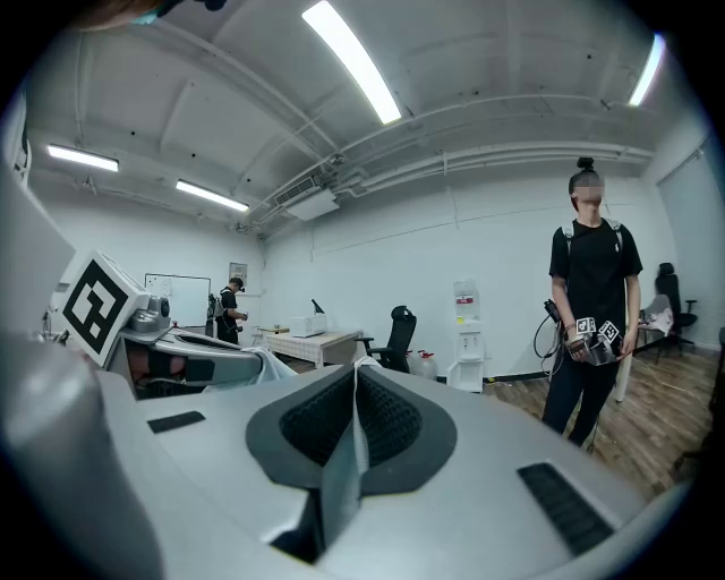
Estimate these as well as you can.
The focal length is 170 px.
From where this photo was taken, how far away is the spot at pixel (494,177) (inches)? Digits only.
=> 70.1
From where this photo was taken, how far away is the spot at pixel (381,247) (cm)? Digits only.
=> 256.4
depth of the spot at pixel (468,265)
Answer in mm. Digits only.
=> 1934
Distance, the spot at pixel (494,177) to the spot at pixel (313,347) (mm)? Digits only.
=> 3219
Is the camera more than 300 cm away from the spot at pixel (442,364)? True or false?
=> False
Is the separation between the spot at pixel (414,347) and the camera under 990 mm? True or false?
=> False
